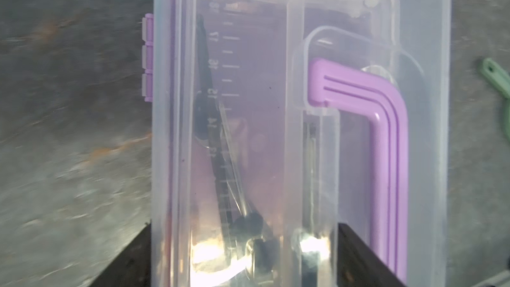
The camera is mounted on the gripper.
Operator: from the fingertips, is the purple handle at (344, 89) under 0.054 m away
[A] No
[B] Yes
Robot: A
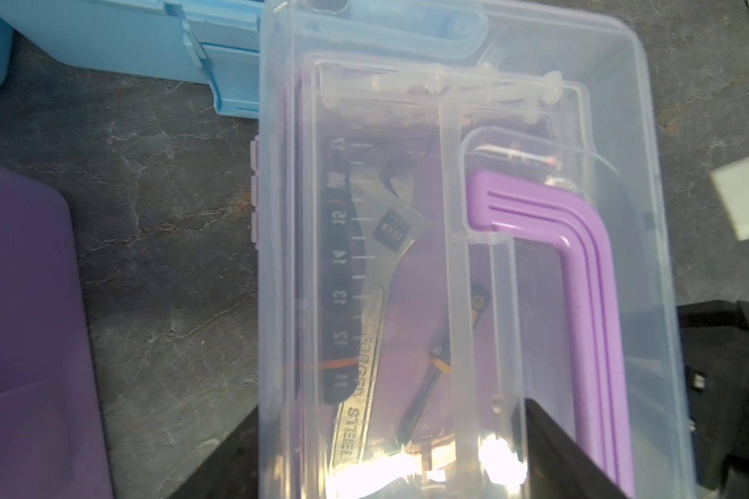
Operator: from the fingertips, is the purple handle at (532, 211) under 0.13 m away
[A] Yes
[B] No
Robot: A
